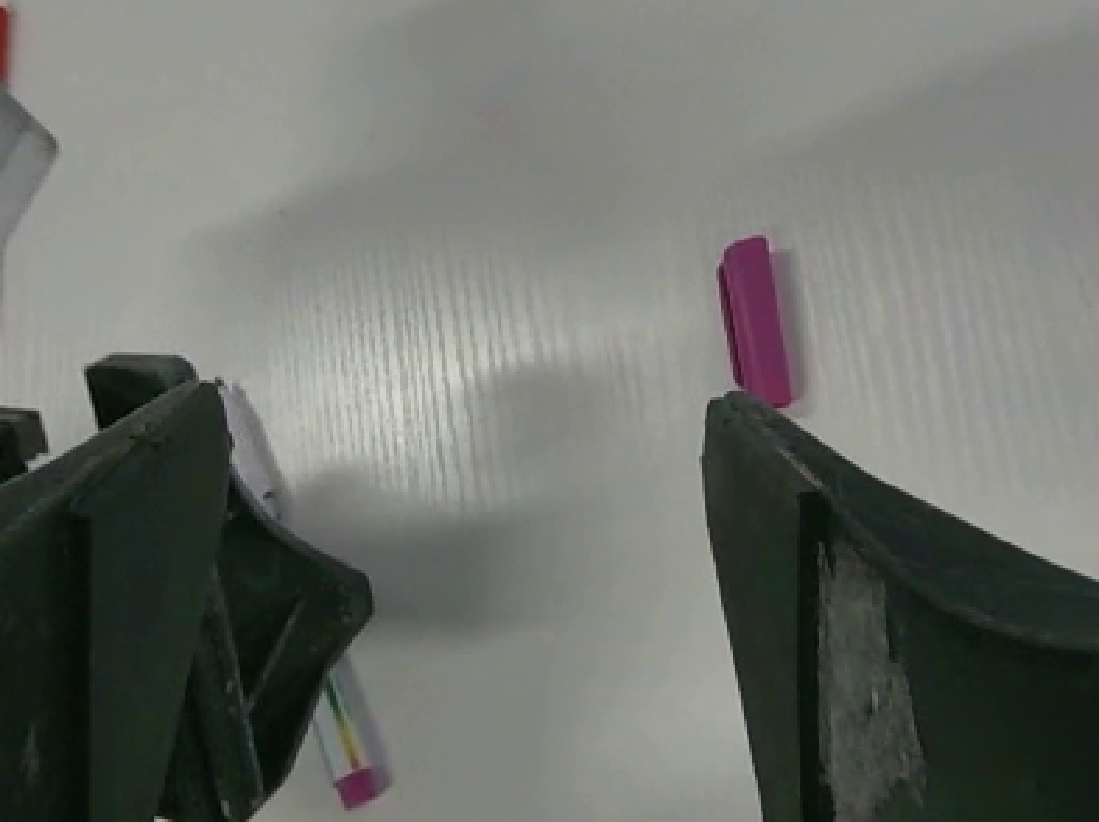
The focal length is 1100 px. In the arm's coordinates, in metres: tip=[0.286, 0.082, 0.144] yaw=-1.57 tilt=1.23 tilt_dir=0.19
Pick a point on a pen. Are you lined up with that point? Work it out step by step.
Pen: at (359, 781)
Where the gripper would land if lowered vertically: (761, 498)
Error right in the picture: about -0.111 m
Error up in the picture: about -0.070 m
Picture right, in the arm's axes = (cos(yaw), sin(yaw)) = (cos(-1.57), sin(-1.57)) = (0.001, -1.000)
Picture up, in the arm's axes = (-sin(yaw), cos(yaw)) = (1.000, 0.001)
Move = error right * picture right + error up * picture up = -0.111 * (0.001, -1.000) + (-0.070) * (1.000, 0.001) = (-0.070, 0.111) m
Target = tip + move = (0.286, 0.082) + (-0.070, 0.111) = (0.216, 0.193) m
Length of the move = sqrt((-0.070)^2 + 0.111^2) = 0.131 m
Lined up (within 0.02 m)? 0.131 >= 0.02, so no
